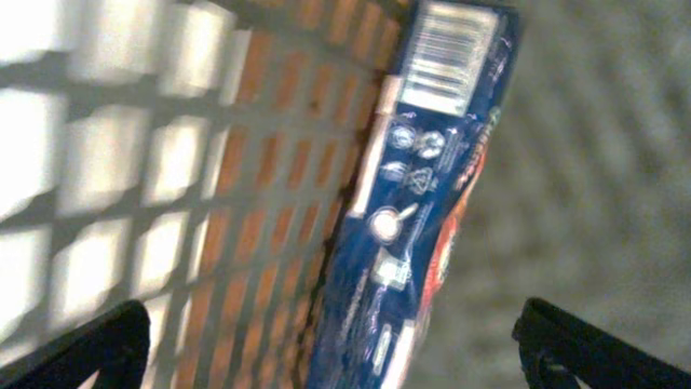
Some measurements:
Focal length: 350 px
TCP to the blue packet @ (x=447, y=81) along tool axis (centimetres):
9.1
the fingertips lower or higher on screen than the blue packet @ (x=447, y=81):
lower
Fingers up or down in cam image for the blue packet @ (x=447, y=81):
up
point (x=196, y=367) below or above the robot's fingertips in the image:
below
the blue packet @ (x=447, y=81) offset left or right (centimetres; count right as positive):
4.5
